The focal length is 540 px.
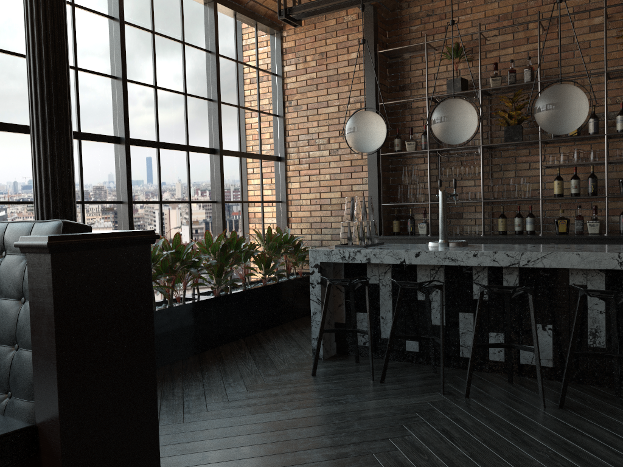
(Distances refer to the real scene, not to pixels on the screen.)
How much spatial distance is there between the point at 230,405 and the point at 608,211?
151 inches

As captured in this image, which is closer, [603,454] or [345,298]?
[603,454]

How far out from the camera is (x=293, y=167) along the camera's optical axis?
6696mm

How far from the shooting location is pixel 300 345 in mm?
4856

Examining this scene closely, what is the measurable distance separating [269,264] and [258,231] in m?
0.39

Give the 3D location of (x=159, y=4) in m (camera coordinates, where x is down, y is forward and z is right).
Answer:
(-2.16, 5.09, -1.43)

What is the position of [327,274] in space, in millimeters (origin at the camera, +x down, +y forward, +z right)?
(337, 4423, 132)

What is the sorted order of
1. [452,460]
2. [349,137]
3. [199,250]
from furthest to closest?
[199,250] → [349,137] → [452,460]

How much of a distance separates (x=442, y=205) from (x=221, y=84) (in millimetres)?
2959

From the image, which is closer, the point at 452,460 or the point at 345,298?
the point at 452,460

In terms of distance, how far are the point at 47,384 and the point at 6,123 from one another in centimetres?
269

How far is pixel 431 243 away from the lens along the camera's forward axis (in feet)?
13.8

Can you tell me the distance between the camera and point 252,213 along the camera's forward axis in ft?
20.6

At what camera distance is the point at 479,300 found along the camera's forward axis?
11.5 ft

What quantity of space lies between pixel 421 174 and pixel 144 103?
3097 mm

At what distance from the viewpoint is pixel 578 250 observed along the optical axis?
136 inches

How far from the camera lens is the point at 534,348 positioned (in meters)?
3.31

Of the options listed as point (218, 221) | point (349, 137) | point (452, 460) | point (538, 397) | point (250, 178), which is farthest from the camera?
point (250, 178)

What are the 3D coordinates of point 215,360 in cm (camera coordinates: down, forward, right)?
(105, 446, -80)

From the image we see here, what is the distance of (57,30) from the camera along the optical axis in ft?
8.98

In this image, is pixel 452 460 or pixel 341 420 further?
pixel 341 420

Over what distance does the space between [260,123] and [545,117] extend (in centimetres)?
359

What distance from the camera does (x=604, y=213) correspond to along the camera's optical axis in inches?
210
